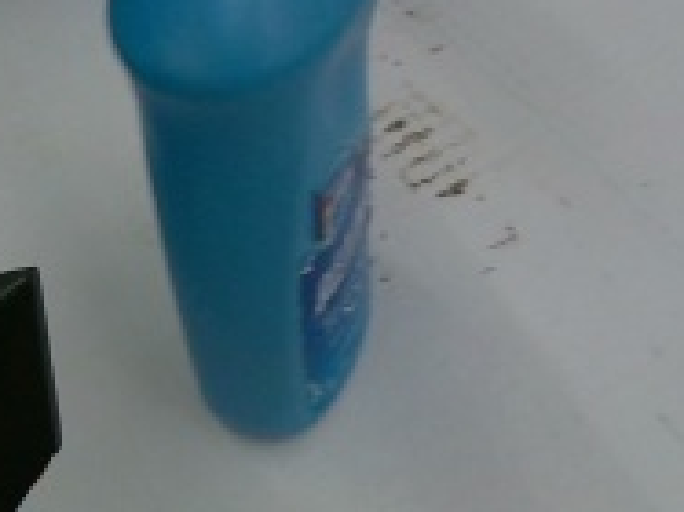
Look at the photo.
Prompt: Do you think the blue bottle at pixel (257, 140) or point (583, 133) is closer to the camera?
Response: the blue bottle at pixel (257, 140)

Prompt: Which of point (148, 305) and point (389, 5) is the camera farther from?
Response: point (389, 5)

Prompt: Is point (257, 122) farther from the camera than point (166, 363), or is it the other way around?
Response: point (166, 363)

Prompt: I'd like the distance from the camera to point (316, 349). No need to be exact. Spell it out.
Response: twenty-three centimetres

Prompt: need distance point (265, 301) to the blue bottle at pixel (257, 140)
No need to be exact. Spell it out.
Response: six centimetres

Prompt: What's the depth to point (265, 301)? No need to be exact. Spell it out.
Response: twenty-one centimetres

